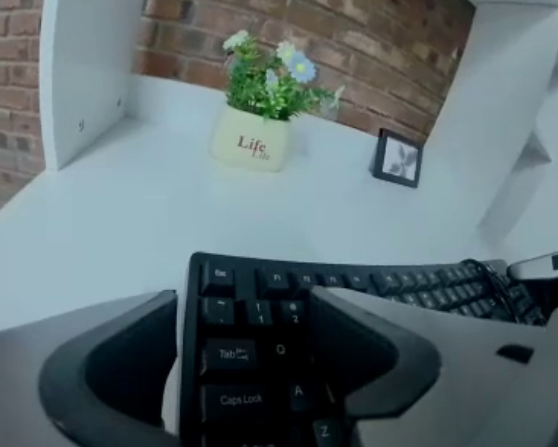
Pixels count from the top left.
From this vantage point, how far off is pixel (162, 95) in inches?
12.8 inches
From this vantage point, how far off is pixel (337, 226) in inches?
11.4 inches
From this vantage point, how far off is pixel (92, 99) in inches?
7.7 inches
